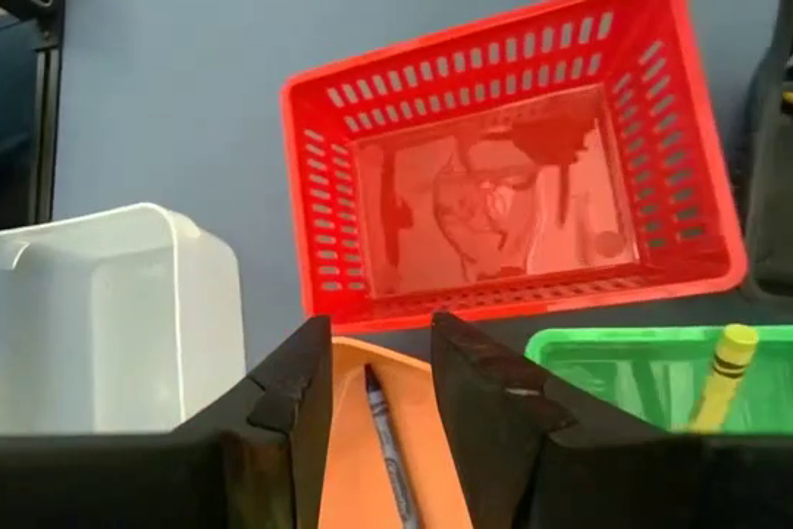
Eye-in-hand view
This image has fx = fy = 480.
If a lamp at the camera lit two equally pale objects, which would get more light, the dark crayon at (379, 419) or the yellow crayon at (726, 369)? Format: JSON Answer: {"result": "the yellow crayon"}
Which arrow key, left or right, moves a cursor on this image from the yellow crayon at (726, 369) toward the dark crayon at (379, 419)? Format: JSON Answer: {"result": "left"}
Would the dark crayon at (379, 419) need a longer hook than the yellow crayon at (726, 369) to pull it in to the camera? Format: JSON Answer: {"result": "yes"}
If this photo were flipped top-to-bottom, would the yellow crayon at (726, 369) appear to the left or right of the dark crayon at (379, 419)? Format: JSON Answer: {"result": "right"}
